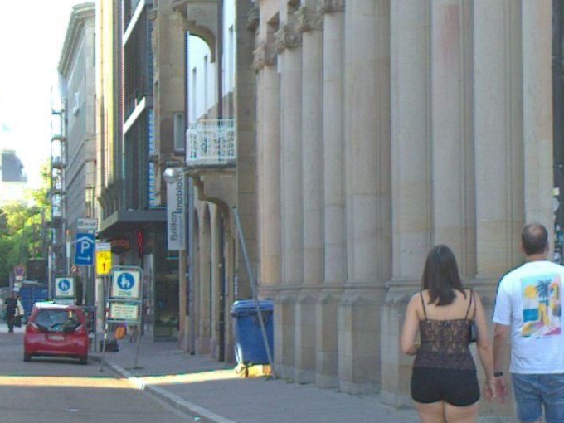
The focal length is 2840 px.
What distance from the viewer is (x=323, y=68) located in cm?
4872

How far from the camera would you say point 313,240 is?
48.8 metres

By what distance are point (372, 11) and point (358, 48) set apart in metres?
2.91

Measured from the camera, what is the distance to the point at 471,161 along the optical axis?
104ft

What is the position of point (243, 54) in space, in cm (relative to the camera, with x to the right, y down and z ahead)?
(-89, -358, 6545)

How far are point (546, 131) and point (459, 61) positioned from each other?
229 inches

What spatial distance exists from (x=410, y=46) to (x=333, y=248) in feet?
24.0

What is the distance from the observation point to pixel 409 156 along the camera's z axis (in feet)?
128

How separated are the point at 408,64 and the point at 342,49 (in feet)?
22.3

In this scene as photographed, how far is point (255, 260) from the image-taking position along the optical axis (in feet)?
204

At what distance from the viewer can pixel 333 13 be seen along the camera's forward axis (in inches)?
1797

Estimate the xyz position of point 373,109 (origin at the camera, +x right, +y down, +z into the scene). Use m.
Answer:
(1.27, -1.40, 39.76)

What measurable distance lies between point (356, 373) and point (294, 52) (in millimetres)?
11228

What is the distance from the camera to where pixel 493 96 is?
31.6 metres

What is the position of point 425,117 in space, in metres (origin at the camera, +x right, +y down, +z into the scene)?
(1.73, -1.13, 34.81)

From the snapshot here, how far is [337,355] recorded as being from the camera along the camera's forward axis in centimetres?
4543

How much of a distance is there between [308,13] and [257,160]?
1100 centimetres

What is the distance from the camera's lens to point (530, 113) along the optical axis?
28788 mm
